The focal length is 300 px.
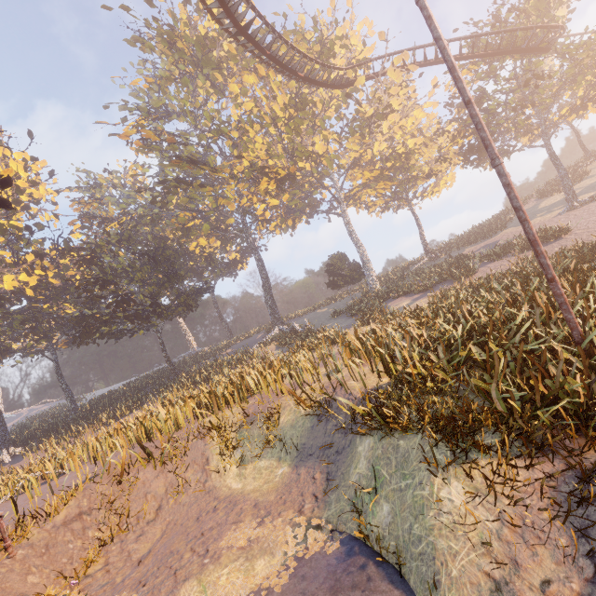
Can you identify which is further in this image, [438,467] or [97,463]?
[97,463]

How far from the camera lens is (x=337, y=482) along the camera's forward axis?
660cm

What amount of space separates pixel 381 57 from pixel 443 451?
3299 cm

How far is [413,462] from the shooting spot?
16.3 ft

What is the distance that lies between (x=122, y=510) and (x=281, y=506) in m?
4.37

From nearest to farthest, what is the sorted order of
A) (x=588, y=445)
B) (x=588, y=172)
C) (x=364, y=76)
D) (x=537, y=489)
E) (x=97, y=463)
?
(x=537, y=489)
(x=588, y=445)
(x=97, y=463)
(x=364, y=76)
(x=588, y=172)

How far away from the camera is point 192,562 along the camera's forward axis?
5895 mm

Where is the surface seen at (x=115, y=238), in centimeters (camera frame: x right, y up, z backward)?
(-2078, 672, -3384)

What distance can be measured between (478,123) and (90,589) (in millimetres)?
12666

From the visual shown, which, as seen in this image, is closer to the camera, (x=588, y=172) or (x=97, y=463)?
(x=97, y=463)

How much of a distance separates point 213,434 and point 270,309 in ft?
95.7

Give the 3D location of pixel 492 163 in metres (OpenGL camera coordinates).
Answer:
(4.00, 2.77, -6.14)

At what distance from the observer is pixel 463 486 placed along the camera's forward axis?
4.25 metres

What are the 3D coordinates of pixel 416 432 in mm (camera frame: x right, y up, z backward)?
(2115, -2397, -5309)

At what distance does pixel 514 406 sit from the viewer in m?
4.75

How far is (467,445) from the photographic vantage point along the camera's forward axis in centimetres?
446

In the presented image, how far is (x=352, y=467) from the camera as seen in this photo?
21.3ft

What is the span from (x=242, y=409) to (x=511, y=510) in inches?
303

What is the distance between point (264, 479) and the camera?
26.5ft

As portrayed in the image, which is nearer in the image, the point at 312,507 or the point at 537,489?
the point at 537,489

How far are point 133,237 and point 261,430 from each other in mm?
33346

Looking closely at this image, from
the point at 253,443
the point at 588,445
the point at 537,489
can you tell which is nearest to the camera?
the point at 537,489

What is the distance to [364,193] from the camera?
39.9m
